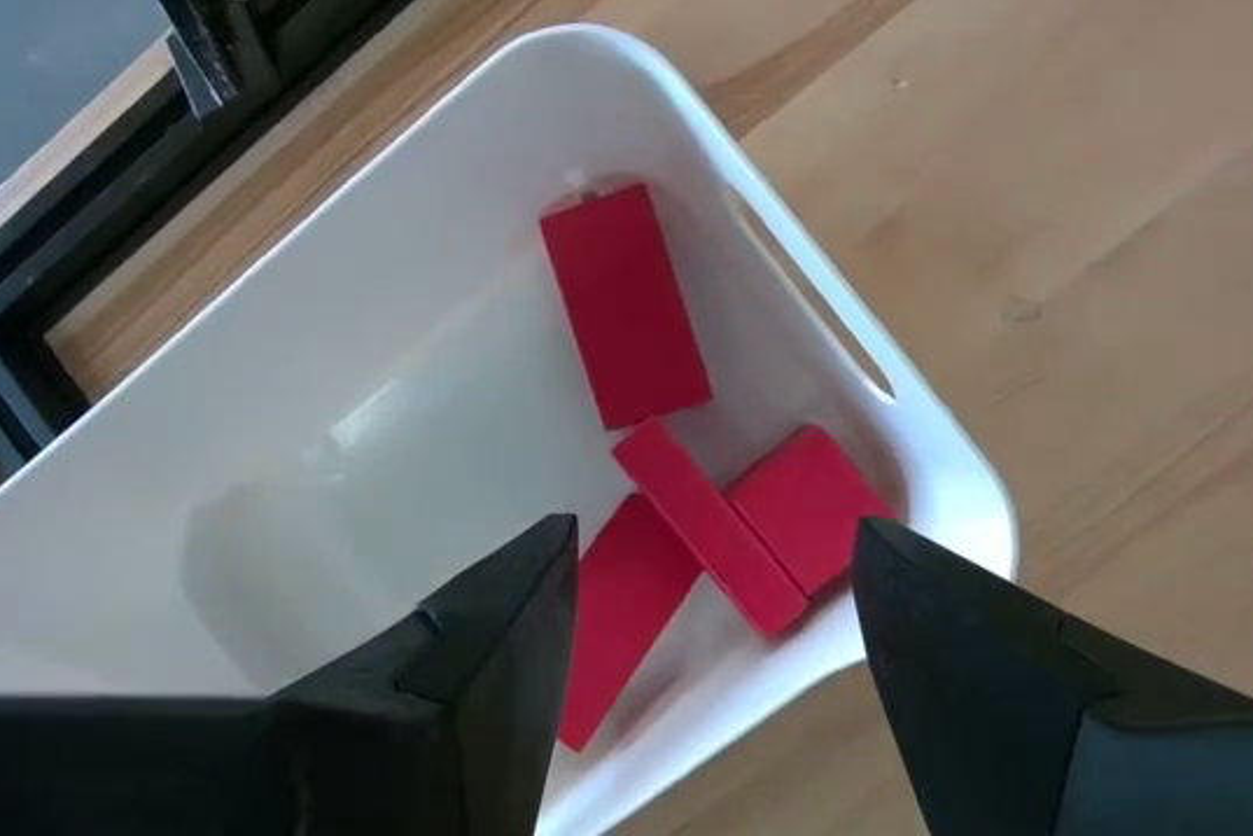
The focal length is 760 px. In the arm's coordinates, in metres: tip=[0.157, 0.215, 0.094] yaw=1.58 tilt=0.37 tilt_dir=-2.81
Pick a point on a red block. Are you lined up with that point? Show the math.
Red block: at (603, 239)
Going straight down, the gripper lands at: (739, 498)
Error right in the image ≈ -0.036 m
Error up in the image ≈ 0.068 m
Image right, in the arm's axes = (cos(yaw), sin(yaw)) = (cos(1.58), sin(1.58)) = (-0.009, 1.000)
Image up, in the arm's axes = (-sin(yaw), cos(yaw)) = (-1.000, -0.009)
Move = error right * image right + error up * image up = -0.036 * (-0.009, 1.000) + 0.068 * (-1.000, -0.009) = (-0.068, -0.037) m
Goal = tip + move = (0.157, 0.215) + (-0.068, -0.037) = (0.089, 0.178) m
Distance to move = sqrt((-0.068)^2 + (-0.037)^2) = 0.077 m
Lined up (within 0.02 m)? 0.077 >= 0.02, so no
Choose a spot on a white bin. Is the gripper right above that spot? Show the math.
White bin: at (351, 430)
Going straight down, the gripper lands at: (739, 498)
Error right in the image ≈ -0.117 m
Error up in the image ≈ 0.017 m
Image right, in the arm's axes = (cos(yaw), sin(yaw)) = (cos(1.58), sin(1.58)) = (-0.009, 1.000)
Image up, in the arm's axes = (-sin(yaw), cos(yaw)) = (-1.000, -0.009)
Move = error right * image right + error up * image up = -0.117 * (-0.009, 1.000) + 0.017 * (-1.000, -0.009) = (-0.016, -0.117) m
Goal = tip + move = (0.157, 0.215) + (-0.016, -0.117) = (0.141, 0.098) m
Distance to move = sqrt((-0.016)^2 + (-0.117)^2) = 0.118 m
Lined up (within 0.02 m)? 0.118 >= 0.02, so no
